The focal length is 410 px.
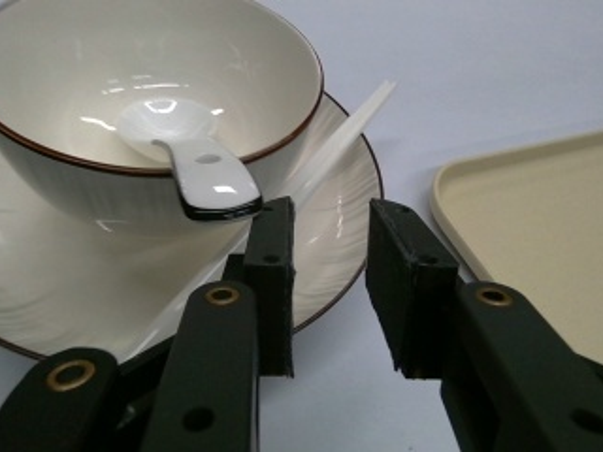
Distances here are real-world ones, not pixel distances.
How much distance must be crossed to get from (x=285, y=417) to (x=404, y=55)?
11.25 inches

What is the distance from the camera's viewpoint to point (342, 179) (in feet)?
0.647

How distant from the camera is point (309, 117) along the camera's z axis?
13.2 centimetres

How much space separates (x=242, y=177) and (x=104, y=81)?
11.6 centimetres

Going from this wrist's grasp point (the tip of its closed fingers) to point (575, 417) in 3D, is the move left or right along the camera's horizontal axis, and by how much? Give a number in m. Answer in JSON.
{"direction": "right", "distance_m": 0.027}

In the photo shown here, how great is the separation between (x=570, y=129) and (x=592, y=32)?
211 mm

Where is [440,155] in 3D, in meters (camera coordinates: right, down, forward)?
(0.085, -0.044, 0.254)

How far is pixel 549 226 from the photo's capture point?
0.747ft

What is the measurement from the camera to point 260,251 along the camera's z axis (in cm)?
7.9

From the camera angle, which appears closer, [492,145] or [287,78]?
[287,78]

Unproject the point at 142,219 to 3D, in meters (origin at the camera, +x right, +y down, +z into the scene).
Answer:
(-0.048, -0.002, 0.121)

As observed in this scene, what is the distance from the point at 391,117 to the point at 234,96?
12.5 cm

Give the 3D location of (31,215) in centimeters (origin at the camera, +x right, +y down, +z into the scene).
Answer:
(-11.1, -0.4, 16.3)

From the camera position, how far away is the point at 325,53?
0.997 feet

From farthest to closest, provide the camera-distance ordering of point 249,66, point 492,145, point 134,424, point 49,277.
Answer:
1. point 492,145
2. point 249,66
3. point 49,277
4. point 134,424

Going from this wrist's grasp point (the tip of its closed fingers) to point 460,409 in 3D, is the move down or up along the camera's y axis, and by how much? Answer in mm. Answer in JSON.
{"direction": "down", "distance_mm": 24}

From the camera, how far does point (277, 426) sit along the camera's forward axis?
0.141 meters

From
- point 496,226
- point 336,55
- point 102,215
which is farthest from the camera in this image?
point 336,55

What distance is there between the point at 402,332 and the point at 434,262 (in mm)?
15

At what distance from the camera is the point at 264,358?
8.0 cm

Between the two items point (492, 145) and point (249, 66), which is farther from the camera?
point (492, 145)

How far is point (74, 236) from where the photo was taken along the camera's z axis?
6.40 inches

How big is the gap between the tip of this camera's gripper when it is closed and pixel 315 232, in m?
0.071

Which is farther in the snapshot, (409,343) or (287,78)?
(287,78)

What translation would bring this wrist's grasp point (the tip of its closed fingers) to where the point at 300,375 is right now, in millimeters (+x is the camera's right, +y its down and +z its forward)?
(-7, 49, 40)

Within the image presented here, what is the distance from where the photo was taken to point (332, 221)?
0.186 meters

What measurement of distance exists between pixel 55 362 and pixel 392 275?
2.42 inches
